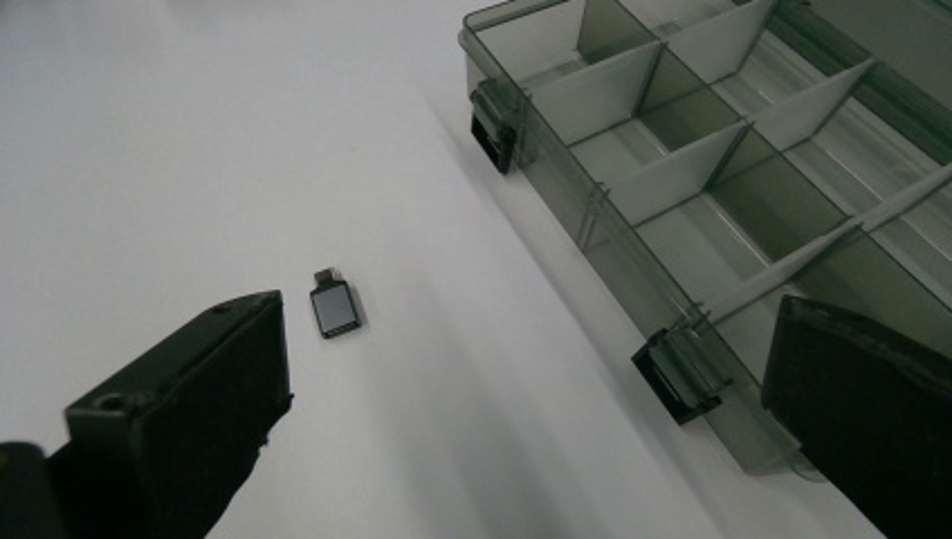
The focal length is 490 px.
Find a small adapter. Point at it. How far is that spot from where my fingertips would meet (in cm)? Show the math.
Where the fingertips would meet: pixel (513, 297), depth ≈ 11.2 cm
Small adapter: pixel (335, 311), depth ≈ 17.9 cm
Ahead = object depth - fingertip depth = 17.9 - 11.2 = 6.7 cm
Right of the fingertips ≈ -6.0 cm
Down from the fingertips ≈ 0.9 cm
Total distance = √(ahead² + right² + down²) = √(6.7² + (-6.0)² + 0.9²) = 9.0 cm
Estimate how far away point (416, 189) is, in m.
0.21
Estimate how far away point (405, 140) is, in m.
0.23
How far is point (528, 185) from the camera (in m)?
0.21
